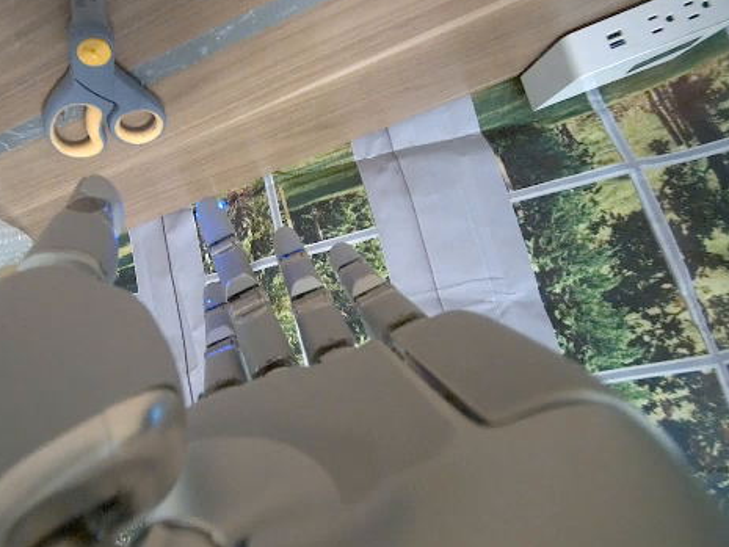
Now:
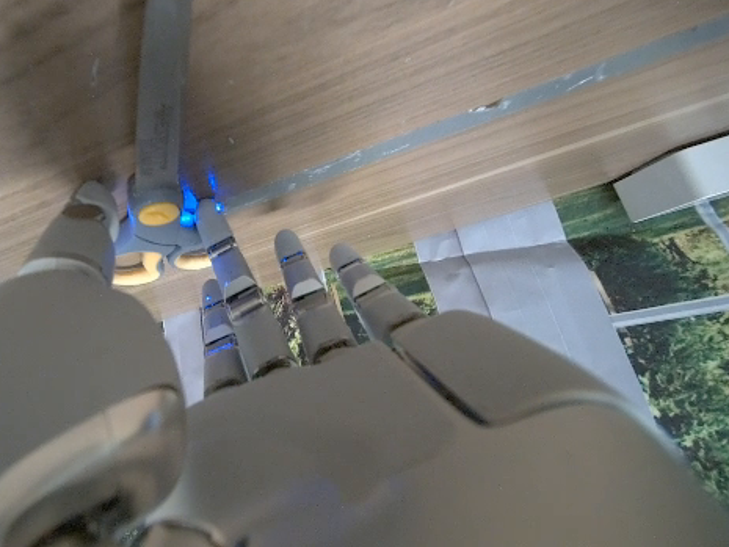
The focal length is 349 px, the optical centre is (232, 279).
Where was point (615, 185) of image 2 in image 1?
[521, 77]
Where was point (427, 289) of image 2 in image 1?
[360, 182]
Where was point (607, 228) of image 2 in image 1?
[514, 118]
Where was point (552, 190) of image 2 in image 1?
[466, 81]
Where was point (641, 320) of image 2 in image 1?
[533, 195]
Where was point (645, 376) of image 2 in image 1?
[530, 241]
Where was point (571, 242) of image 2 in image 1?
[484, 133]
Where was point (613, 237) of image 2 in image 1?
[518, 126]
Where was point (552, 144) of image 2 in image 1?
[435, 19]
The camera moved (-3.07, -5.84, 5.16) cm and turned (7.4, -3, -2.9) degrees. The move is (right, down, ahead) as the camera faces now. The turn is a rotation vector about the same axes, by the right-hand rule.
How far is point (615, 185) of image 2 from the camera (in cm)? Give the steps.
In image 1: (521, 77)
Lens distortion: small, but non-square pixels can throw off triangulation
Depth ≈ 37.7 cm
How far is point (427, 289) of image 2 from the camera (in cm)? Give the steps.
In image 1: (360, 182)
Lens distortion: small, but non-square pixels can throw off triangulation
Depth ≈ 40.7 cm
